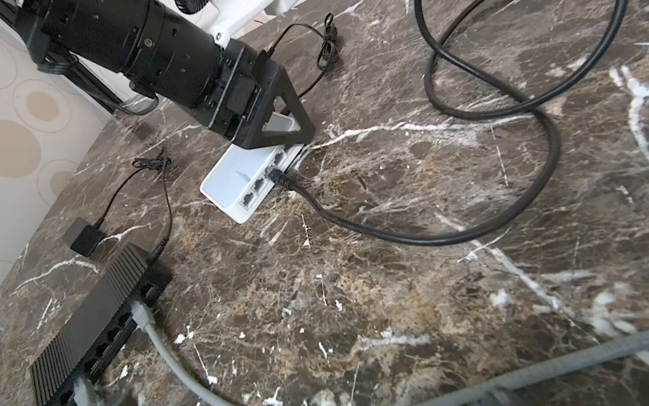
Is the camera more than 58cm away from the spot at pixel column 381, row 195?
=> No
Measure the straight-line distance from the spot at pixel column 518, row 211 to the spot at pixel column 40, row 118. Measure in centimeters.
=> 88.0
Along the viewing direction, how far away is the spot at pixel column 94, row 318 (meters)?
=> 0.317
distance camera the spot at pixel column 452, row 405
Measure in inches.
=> 6.5
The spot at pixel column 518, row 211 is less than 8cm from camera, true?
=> No
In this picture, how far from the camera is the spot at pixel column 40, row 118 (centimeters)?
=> 71.0
